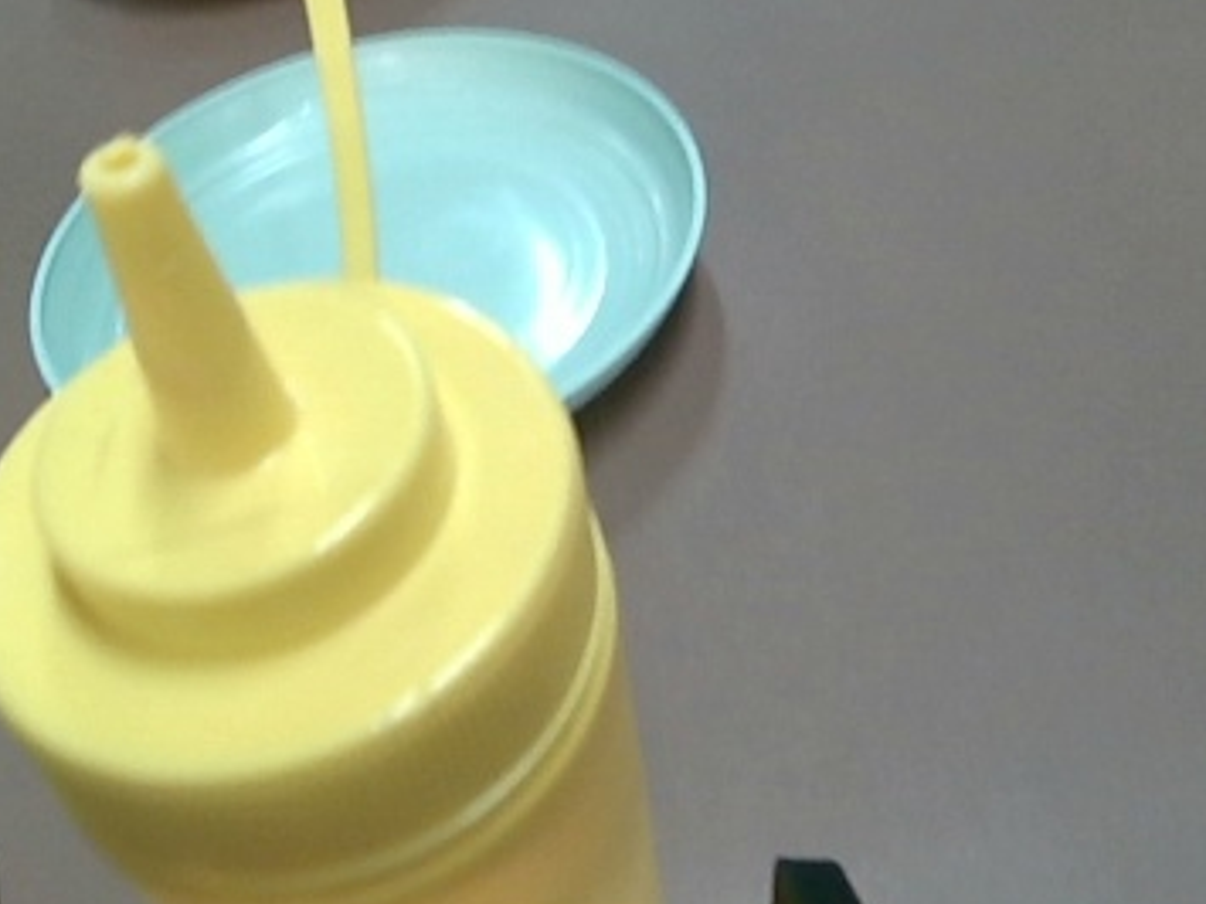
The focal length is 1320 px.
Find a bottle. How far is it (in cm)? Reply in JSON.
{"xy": [324, 762], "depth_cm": 10.8}
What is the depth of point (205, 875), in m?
0.118
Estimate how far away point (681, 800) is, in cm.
27.1
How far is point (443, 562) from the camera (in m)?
0.115
